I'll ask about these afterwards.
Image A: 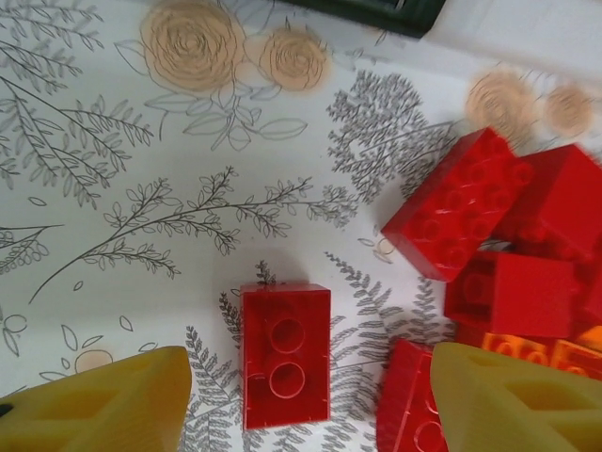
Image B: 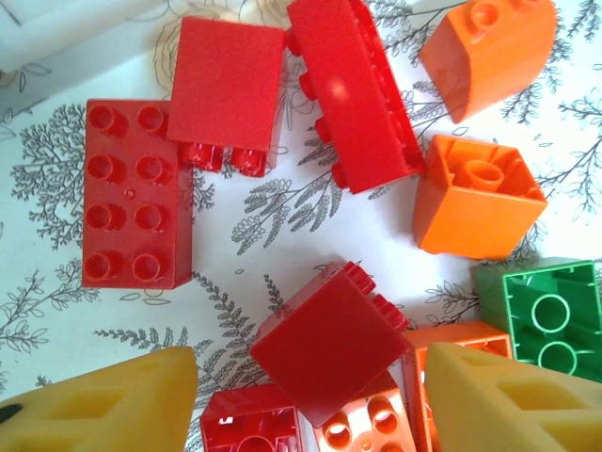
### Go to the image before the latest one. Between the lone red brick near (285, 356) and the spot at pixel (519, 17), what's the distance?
Around 15.4 cm.

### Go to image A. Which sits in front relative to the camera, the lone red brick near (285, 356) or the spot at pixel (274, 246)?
The lone red brick near (285, 356) is nearer.

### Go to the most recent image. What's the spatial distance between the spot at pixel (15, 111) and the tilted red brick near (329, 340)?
14.7 cm or so.

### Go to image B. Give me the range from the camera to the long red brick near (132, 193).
12.0 cm, roughly.

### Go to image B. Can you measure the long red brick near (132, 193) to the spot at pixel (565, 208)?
About 16.1 cm.

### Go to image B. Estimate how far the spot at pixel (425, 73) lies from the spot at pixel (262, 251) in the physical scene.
About 9.4 cm.

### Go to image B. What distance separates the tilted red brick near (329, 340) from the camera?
10.8 cm from the camera.

